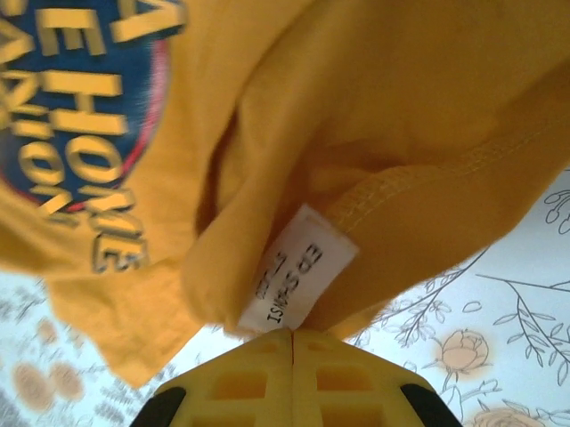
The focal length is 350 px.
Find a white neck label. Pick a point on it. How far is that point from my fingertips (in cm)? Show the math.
Where the fingertips would meet: pixel (292, 345), depth ≈ 9.3 cm
White neck label: pixel (309, 253), depth ≈ 9.7 cm
Forward = object depth − fingertip depth = 9.7 − 9.3 = 0.4 cm
Right of the fingertips ≈ 0.5 cm
Down from the fingertips ≈ -2.4 cm
Total distance = √(forward² + right² + down²) = √(0.4² + 0.5² + (-2.4)²) = 2.5 cm
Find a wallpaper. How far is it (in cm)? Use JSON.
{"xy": [482, 329], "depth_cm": 13.4}
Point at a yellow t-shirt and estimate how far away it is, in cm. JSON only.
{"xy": [171, 128], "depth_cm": 12.4}
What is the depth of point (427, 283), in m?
0.14
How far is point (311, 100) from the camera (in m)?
0.10
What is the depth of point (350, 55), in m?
0.10
